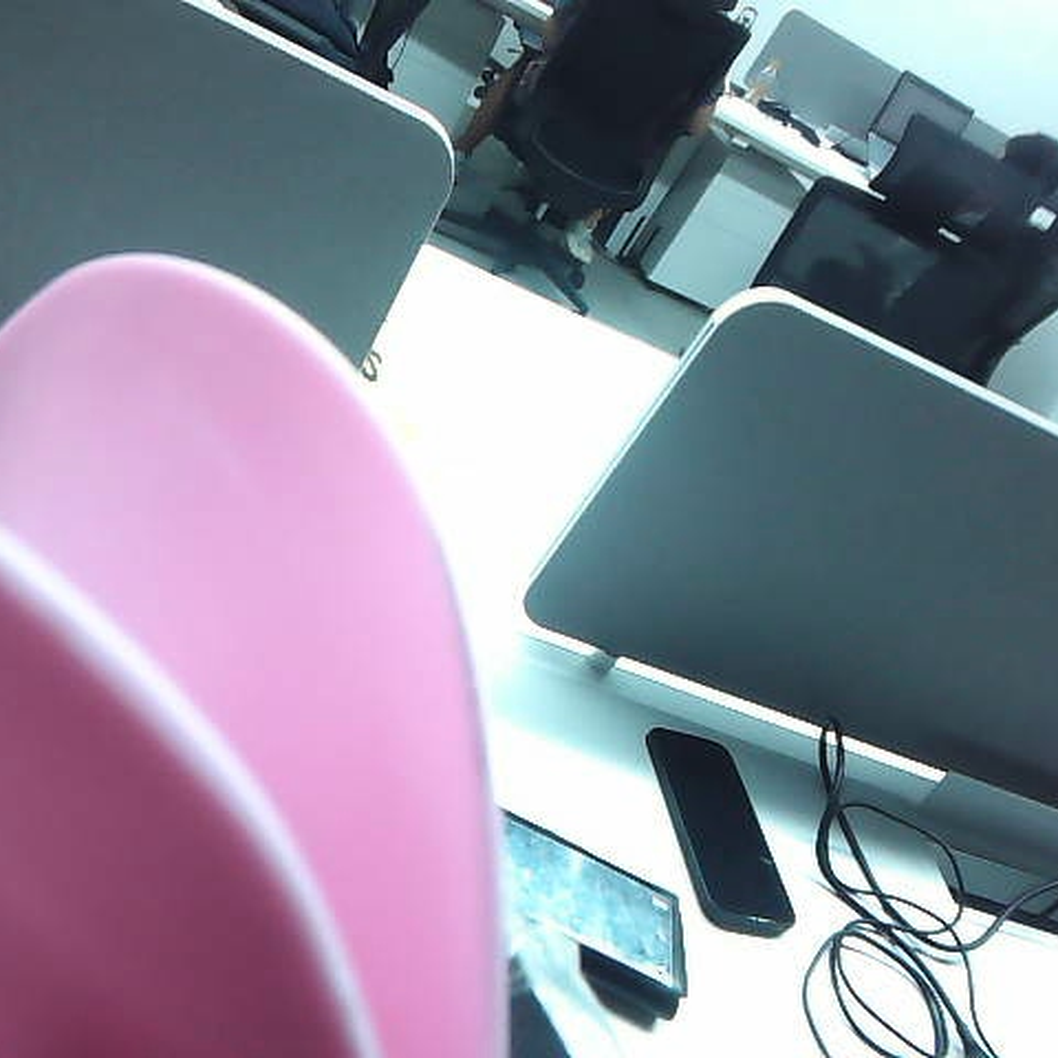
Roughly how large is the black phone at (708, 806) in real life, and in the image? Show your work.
True size: about 16.4 cm
Edges: (681, 733), (756, 933)
Apparent size = sqrt((756 - 681)^2 + (933 - 733)^2) = 214 px
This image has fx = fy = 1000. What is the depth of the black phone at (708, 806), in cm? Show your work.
Depth = focal length * true size / apparent size = 1000 * 16.4 / 214 = 76.6 cm
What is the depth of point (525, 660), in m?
0.826
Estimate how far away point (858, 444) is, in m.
0.711
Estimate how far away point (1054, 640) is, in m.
0.821
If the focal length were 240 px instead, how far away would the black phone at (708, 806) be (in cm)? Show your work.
Depth = focal length * true size / apparent size = 240 * 16.4 / 214 = 18.4 cm
